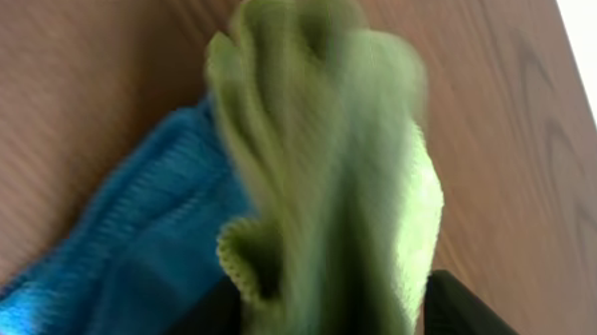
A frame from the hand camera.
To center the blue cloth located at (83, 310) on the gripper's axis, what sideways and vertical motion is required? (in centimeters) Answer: It's 8.0 cm left and 4.1 cm down.
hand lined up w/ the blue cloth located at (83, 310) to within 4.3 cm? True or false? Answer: false
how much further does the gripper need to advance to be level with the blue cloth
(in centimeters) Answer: Close to 3.1 cm.
